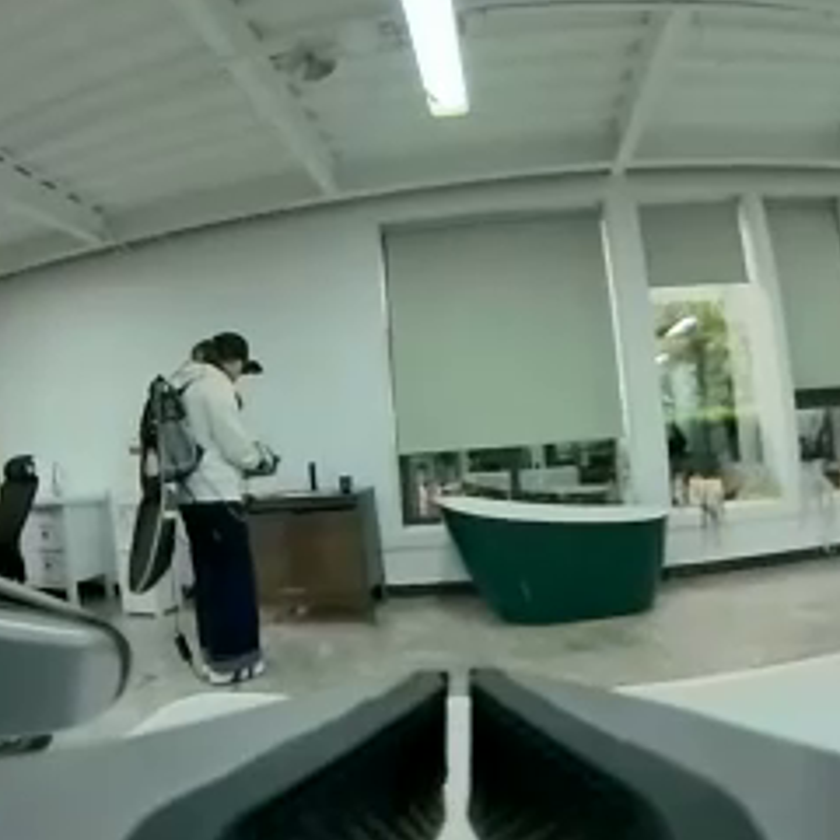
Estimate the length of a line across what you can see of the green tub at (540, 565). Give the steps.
Physical span ≈ 100.8 cm
Edges: (464, 558), (660, 567)
Apparent span = sqrt((660 - 464)^2 + (567 - 558)^2) = 196 px
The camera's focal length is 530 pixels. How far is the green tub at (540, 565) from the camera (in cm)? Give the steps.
Distance from the camera = focal length * physical span / apparent span = 530 * 100.8 / 196 = 272.6 cm
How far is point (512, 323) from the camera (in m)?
3.461
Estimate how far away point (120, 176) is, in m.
2.933
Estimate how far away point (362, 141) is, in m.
3.029
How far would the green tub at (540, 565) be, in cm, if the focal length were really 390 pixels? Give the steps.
Distance from the camera = focal length * physical span / apparent span = 390 * 100.8 / 196 = 200.6 cm
